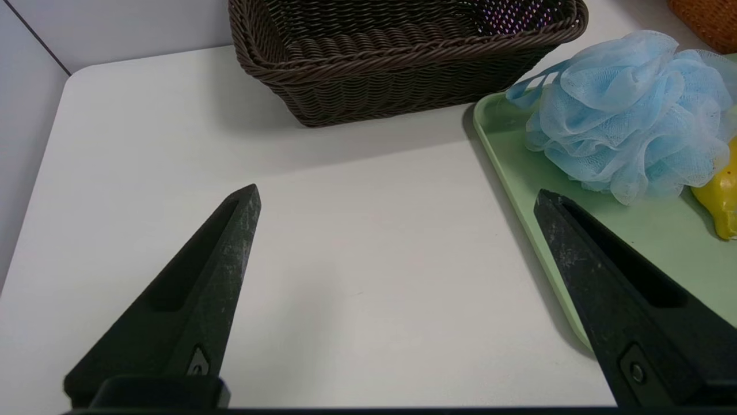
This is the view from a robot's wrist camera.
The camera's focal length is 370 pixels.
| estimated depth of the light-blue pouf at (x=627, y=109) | 25.9 centimetres. |
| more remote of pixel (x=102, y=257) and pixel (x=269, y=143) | Pixel (x=269, y=143). |
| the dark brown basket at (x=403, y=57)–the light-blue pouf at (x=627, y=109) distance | 16.5 centimetres. |
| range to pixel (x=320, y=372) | 26.0 centimetres. |
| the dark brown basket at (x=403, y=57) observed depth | 28.3 centimetres. |
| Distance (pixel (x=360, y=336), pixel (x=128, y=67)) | 41.7 centimetres. |
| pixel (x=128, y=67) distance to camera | 43.6 centimetres. |
